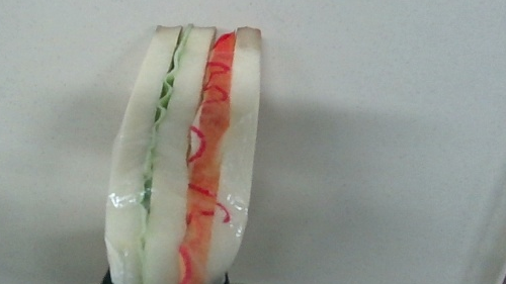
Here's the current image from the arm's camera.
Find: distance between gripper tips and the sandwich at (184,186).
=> about 59 mm
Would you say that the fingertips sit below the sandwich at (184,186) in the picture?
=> yes
